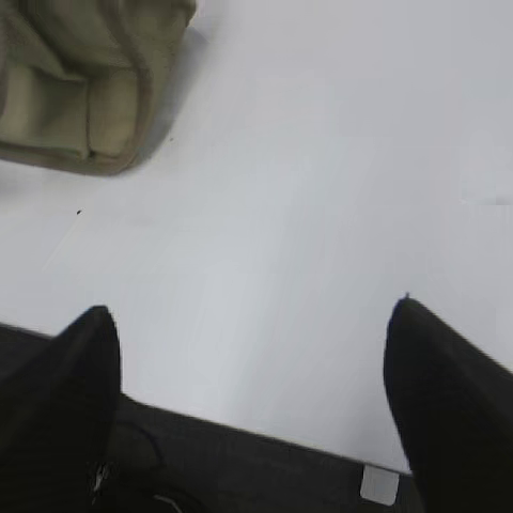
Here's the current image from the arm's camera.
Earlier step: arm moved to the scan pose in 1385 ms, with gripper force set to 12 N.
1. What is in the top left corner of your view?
It is an olive-green fabric item with a thick stitched edge, partly out of view.
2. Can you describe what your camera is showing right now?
A mostly bare white surface seen from above, with an olive-green fabric item in one corner, dark gripper fingers at the lower edges and a dark area below.
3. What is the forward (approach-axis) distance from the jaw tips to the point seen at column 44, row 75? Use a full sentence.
The point seen at column 44, row 75 lies ahead of the gripper tips, along the gripper axis, by 20.9 cm.
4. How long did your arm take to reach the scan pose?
1385 ms
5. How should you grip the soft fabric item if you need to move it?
Pinch a fold firmly and lift
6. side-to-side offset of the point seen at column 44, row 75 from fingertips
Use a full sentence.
Centering the tool tip on the point seen at column 44, row 75 calls for a sideways translation of 11.3 cm left.
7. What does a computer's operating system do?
It manages the computer's hardware and lets programs run on it.
